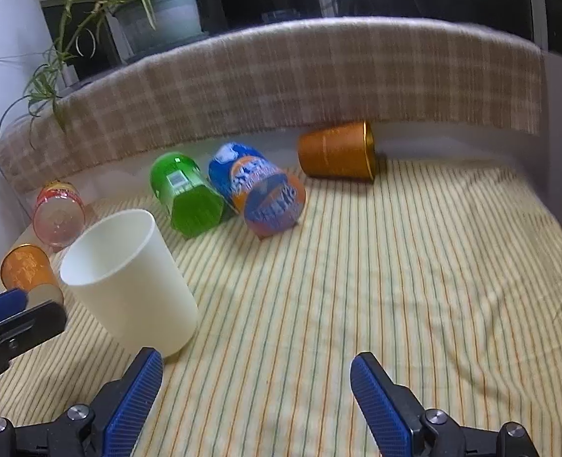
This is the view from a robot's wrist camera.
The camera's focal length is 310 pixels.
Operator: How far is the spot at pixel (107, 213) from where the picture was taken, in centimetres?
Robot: That's 42.0 centimetres.
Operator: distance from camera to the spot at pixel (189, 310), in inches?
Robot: I'd say 8.4 inches.
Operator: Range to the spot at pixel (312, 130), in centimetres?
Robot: The camera is 37.7 centimetres from the spot at pixel (312, 130).
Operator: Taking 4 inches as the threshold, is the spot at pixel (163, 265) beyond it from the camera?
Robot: yes
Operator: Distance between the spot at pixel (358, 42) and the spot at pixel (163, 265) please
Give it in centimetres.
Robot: ~31.6 centimetres
